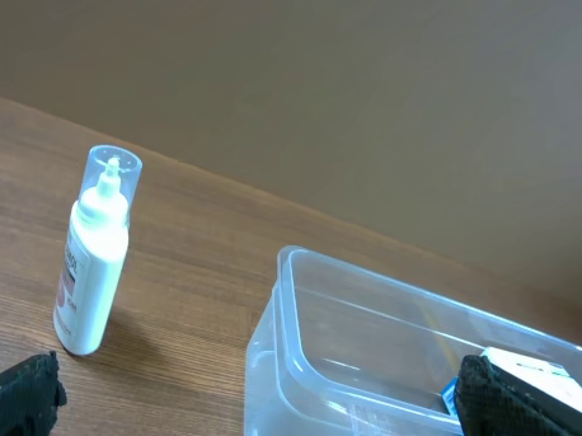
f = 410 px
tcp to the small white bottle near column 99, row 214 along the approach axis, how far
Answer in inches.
about 5.7 inches
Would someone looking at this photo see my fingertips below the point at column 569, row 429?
no
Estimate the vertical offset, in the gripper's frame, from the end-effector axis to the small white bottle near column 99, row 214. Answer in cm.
down: 2.4 centimeters
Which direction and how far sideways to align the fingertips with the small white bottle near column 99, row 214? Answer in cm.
left: 9.2 centimeters
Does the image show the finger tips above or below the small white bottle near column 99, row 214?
below
